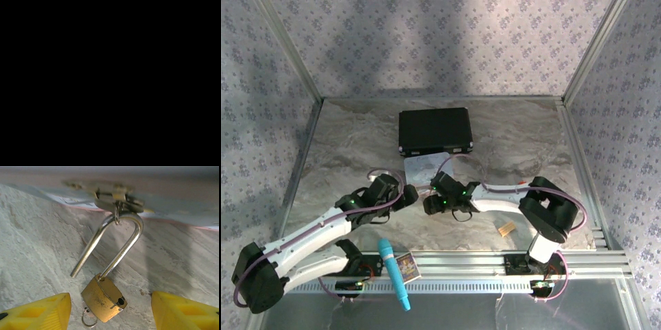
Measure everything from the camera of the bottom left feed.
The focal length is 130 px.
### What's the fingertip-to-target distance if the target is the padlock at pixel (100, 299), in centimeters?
0.8 centimeters

